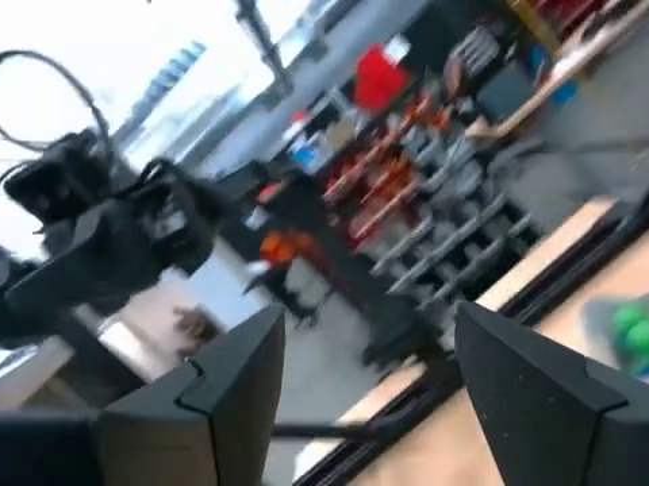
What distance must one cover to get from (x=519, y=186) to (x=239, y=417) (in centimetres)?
384.5

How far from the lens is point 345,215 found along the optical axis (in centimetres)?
238.5

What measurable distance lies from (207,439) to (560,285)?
0.68 meters

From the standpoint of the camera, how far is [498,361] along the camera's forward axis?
0.269ft

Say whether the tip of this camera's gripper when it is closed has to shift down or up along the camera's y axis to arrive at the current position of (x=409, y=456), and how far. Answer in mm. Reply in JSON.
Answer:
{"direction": "down", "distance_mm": 288}

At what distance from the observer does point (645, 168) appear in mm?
2386

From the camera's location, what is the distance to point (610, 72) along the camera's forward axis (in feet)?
13.32

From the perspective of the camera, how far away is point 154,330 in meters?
5.63

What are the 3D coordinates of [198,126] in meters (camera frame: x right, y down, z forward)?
(-1.316, -1.216, 4.526)

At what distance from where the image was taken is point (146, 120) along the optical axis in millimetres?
4346

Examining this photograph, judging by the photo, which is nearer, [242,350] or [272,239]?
[242,350]

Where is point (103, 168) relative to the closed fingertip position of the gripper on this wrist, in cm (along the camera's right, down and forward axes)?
(-16.9, -7.3, 20.2)

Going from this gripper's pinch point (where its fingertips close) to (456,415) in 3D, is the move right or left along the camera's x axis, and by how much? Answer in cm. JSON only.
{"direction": "right", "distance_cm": 17.5}

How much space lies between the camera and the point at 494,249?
224.5 centimetres

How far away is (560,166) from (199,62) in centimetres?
332.5

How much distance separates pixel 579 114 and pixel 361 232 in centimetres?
274.7

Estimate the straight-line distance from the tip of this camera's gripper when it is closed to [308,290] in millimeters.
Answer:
2877

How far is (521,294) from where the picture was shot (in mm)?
687

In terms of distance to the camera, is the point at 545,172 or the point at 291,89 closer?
the point at 545,172

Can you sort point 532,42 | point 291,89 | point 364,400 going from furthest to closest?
point 291,89 → point 532,42 → point 364,400

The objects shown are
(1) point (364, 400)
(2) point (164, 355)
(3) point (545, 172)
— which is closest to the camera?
(1) point (364, 400)

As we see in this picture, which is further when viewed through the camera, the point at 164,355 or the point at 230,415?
the point at 164,355

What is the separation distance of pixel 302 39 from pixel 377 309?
4217 mm

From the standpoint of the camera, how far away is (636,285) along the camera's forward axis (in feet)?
1.79

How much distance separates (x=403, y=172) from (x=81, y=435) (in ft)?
7.51

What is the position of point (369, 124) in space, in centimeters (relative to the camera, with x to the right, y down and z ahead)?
(22.8, -59.7, 220.0)

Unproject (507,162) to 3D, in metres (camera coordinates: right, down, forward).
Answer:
(1.640, -0.721, 3.885)
